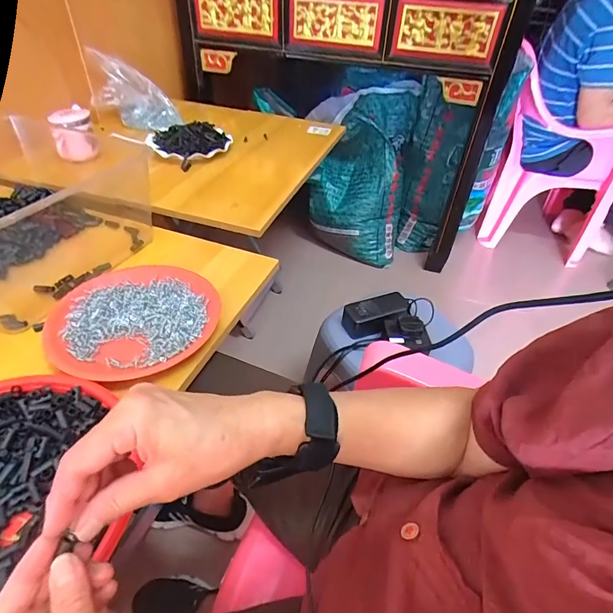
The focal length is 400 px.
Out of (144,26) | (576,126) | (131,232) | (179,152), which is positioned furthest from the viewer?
(576,126)

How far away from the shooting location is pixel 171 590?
2.125 ft

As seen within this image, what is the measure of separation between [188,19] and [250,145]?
1.208 feet

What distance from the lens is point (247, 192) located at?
1.401 metres

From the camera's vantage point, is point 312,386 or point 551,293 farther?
point 551,293

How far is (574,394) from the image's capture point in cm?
22.0

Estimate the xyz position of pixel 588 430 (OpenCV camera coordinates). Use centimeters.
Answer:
(14.3, 6.3, 20.1)

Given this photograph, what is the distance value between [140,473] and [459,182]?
1.345 meters

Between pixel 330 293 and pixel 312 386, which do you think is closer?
pixel 312 386

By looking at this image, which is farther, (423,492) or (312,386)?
(423,492)

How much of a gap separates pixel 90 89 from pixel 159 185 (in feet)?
1.117

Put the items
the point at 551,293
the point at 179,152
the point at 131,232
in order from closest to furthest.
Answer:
the point at 131,232
the point at 179,152
the point at 551,293

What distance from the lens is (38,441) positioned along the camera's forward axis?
344 mm

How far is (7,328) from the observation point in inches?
18.80

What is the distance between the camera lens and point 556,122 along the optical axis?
1.282 meters

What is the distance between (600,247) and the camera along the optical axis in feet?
5.165

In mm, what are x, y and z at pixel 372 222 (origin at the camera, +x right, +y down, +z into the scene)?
(236, -300, 1412)

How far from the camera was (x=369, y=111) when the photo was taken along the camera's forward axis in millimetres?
1295

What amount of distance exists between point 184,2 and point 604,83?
3.951 feet

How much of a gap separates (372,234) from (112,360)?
112.8 cm

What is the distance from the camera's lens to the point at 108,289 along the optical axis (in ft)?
1.693

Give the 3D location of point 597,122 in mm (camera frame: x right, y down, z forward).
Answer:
(906, -574, 1232)

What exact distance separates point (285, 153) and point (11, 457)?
41.81 inches
